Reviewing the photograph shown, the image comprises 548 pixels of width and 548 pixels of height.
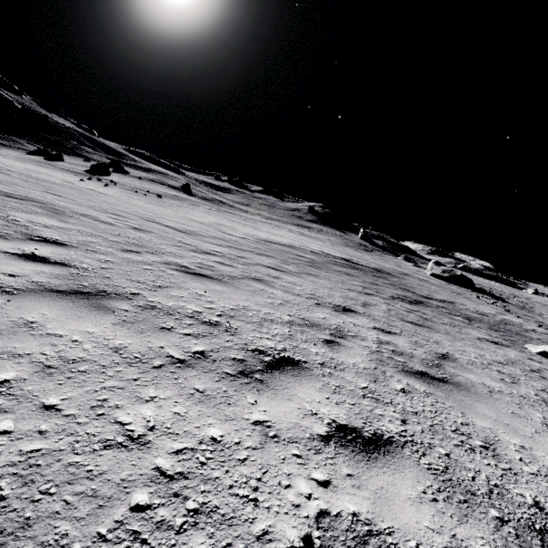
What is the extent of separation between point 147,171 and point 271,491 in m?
58.7

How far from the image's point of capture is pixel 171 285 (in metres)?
4.35

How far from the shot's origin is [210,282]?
17.4 feet

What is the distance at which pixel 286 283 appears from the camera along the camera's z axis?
25.0ft

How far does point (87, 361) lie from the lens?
205cm

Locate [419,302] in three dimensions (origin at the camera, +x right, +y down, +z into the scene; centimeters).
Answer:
(663, 127, 1304)

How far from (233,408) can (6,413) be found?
1.21m

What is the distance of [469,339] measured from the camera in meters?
8.16

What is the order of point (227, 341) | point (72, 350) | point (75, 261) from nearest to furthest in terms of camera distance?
point (72, 350) < point (227, 341) < point (75, 261)

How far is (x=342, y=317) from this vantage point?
19.4 ft

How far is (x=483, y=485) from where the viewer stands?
2068 millimetres

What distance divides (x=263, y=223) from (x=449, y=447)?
32.0 m

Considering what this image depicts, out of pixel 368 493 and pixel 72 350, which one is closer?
pixel 368 493

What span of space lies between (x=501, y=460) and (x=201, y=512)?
2.63 m

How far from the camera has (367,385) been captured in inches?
123

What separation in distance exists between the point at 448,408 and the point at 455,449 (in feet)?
2.92

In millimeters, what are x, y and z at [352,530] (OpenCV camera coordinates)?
(382, 1238, 1415)

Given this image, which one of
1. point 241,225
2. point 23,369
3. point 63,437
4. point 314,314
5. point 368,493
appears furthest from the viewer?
point 241,225

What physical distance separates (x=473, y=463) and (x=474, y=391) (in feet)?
6.98

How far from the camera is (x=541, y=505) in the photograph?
2.05m

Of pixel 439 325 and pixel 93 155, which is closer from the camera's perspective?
pixel 439 325

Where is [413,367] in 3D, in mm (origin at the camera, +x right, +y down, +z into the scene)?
(2050, 1368, 4236)

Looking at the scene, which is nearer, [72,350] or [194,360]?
[72,350]
